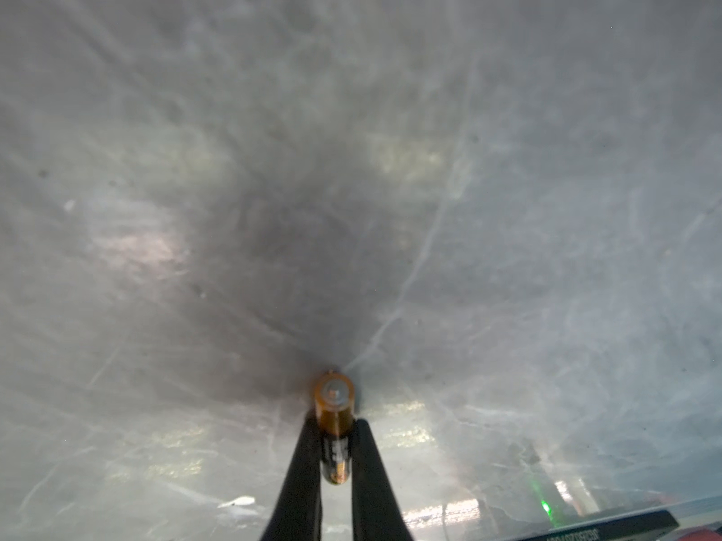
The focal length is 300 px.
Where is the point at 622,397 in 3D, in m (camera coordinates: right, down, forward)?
(0.105, 0.048, 0.131)

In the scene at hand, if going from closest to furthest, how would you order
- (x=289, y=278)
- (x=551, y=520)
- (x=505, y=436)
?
(x=289, y=278), (x=505, y=436), (x=551, y=520)

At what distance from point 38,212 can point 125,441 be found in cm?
6.6

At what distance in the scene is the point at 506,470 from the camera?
15.2 centimetres

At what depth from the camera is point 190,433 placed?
86mm

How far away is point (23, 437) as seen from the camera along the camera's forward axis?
0.073 metres

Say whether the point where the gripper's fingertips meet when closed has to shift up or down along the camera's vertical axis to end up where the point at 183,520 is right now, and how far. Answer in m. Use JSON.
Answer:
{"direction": "down", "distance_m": 0.043}

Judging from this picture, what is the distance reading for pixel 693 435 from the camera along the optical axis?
17.5 centimetres

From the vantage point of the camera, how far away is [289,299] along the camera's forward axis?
0.218ft

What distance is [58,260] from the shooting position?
51 mm

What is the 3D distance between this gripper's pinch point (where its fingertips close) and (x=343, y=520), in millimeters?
81

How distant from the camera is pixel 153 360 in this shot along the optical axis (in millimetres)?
68

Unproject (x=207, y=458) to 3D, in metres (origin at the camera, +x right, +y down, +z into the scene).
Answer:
(-0.049, 0.056, 0.095)

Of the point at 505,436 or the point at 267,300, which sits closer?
the point at 267,300

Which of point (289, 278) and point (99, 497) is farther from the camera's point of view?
point (99, 497)

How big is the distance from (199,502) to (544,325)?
0.131 m

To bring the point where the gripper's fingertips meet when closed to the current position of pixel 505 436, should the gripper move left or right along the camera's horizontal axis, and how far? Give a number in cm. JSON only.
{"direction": "right", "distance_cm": 6.5}

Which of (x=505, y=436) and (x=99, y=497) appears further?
(x=505, y=436)

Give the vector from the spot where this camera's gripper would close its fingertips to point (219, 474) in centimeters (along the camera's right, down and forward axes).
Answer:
(-4.1, 1.7, 0.7)

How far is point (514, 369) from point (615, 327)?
33mm

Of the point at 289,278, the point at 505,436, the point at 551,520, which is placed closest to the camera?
the point at 289,278

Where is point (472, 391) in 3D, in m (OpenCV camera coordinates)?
(0.036, 0.037, 0.104)

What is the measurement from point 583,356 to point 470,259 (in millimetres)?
66

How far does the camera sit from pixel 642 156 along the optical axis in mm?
66

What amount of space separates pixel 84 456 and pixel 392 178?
0.360ft

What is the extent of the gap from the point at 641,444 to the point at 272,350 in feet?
0.656

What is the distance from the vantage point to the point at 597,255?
0.080 meters
